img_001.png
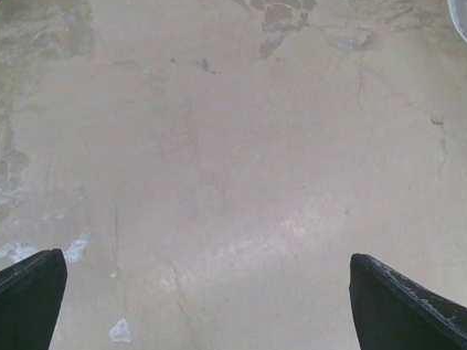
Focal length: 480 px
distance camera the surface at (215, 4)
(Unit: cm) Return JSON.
{"answer_cm": 44.7}
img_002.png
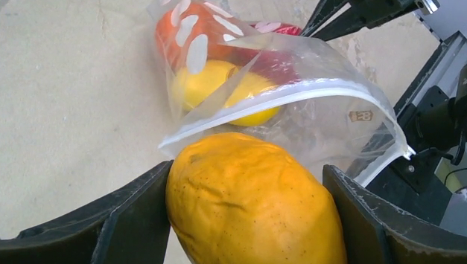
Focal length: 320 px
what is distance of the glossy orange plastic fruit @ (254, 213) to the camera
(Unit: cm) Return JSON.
{"answer_cm": 9.5}
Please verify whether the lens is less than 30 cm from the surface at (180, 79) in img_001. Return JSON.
{"answer": false}
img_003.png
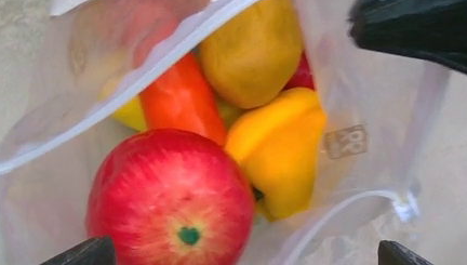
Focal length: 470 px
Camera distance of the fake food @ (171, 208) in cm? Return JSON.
{"answer_cm": 19.2}
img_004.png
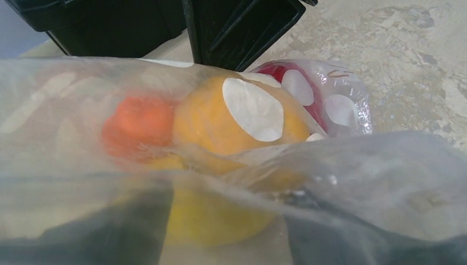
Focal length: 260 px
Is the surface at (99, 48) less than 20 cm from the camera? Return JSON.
{"answer": false}
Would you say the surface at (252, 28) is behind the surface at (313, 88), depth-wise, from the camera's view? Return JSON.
{"answer": false}
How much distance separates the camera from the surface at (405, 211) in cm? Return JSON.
{"answer_cm": 18.0}
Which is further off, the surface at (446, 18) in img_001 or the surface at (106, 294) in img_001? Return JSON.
{"answer": "surface at (446, 18) in img_001"}
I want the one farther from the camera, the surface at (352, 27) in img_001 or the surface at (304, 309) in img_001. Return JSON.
{"answer": "surface at (352, 27) in img_001"}
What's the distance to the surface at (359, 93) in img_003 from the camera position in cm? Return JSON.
{"answer_cm": 20.7}
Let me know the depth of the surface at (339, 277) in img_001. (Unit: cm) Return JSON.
{"answer_cm": 39.5}
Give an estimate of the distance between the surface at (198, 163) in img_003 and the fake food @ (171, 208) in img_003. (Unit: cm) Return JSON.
{"answer_cm": 2.2}
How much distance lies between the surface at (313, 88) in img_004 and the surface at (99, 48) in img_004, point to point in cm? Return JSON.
{"answer_cm": 27.9}
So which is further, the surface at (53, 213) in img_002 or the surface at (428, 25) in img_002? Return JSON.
{"answer": "surface at (428, 25) in img_002"}
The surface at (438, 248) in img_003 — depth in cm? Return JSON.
{"answer_cm": 38.6}
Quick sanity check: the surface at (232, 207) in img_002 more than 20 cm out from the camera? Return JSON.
{"answer": false}
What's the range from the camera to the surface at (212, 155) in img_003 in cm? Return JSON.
{"answer_cm": 20.8}
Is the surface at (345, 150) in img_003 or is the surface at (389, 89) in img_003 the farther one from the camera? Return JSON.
{"answer": "surface at (345, 150) in img_003"}
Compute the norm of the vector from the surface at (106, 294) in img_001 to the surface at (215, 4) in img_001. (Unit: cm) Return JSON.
{"answer_cm": 27.6}
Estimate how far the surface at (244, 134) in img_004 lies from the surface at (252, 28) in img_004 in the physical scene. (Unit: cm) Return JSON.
{"answer_cm": 6.9}
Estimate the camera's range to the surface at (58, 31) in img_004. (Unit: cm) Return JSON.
{"answer_cm": 29.9}
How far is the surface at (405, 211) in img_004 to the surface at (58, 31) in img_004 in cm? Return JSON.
{"answer_cm": 37.8}
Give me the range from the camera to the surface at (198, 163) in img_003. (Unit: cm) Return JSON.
{"answer_cm": 20.1}
